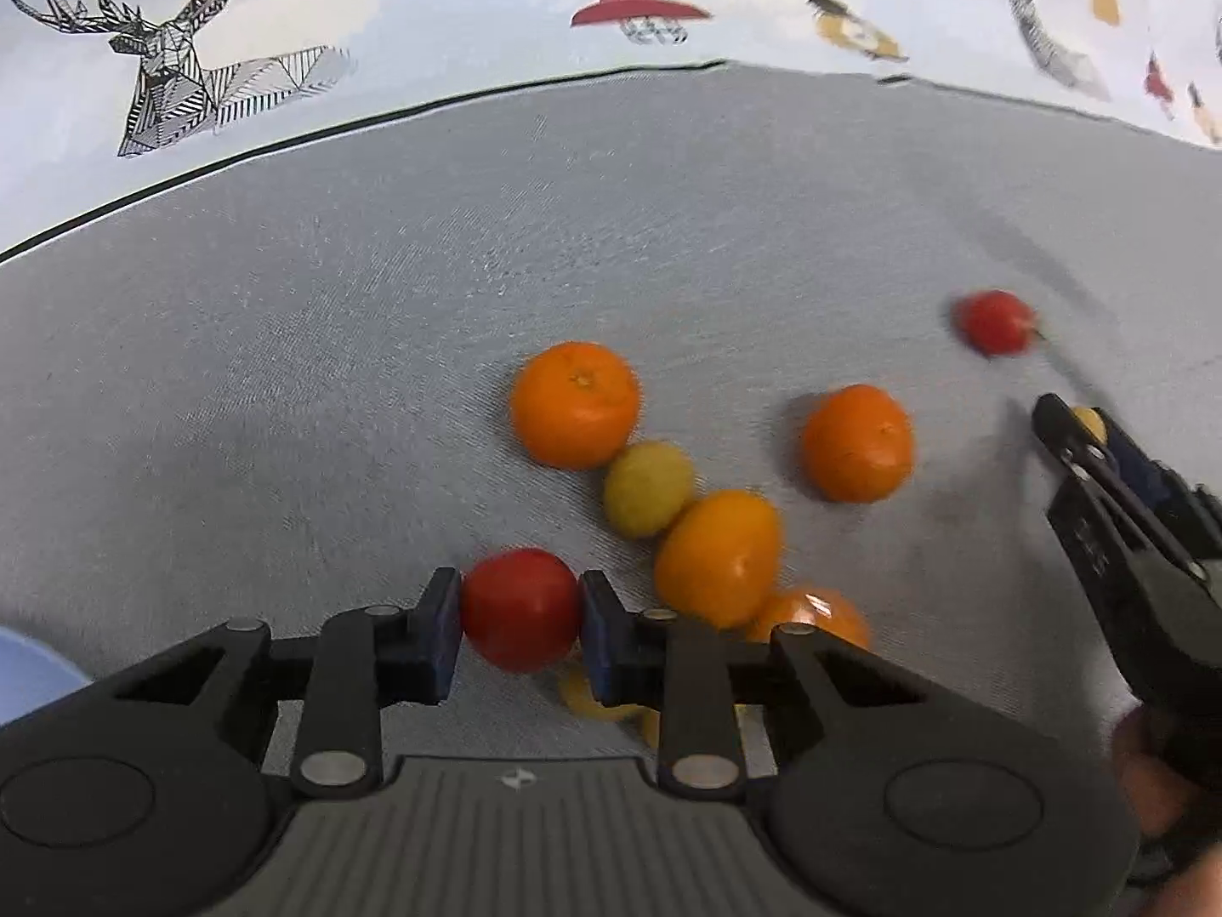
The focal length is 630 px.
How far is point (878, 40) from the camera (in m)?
0.280
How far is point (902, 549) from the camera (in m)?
0.183
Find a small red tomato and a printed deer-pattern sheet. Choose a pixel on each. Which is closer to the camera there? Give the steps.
Small red tomato: pixel (520, 601), depth ~ 13.0 cm
Printed deer-pattern sheet: pixel (76, 37), depth ~ 24.9 cm
Depths: 13.0 < 24.9
Closer to the camera: small red tomato
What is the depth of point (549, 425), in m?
0.178
